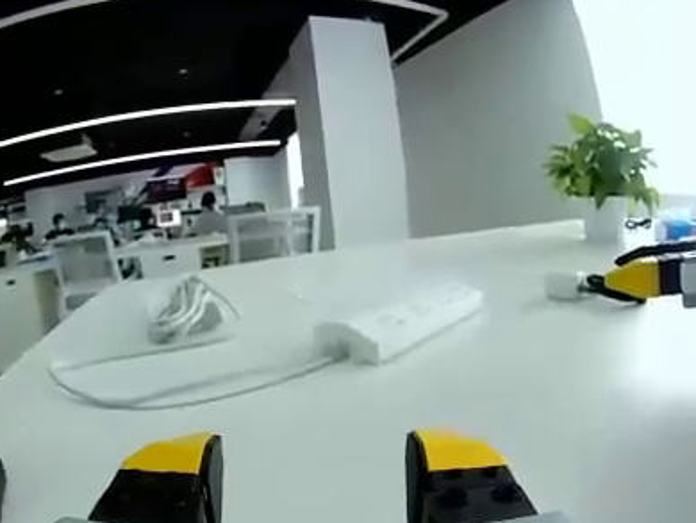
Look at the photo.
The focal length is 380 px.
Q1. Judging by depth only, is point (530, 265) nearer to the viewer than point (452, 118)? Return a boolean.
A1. true

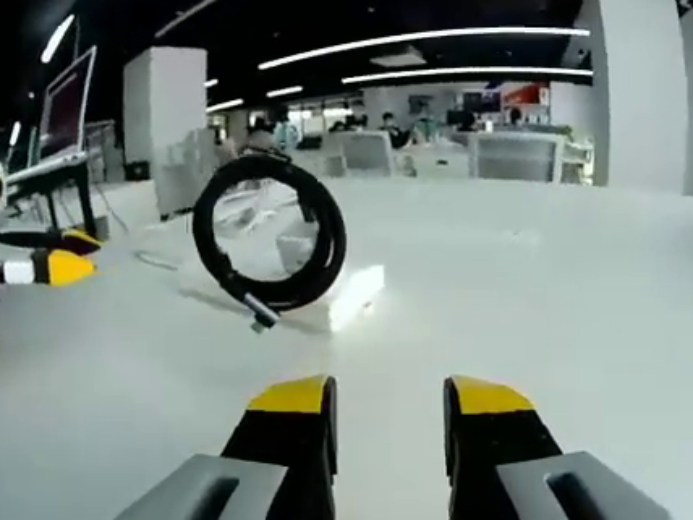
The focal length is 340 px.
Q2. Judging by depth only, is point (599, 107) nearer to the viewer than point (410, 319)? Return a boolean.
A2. false

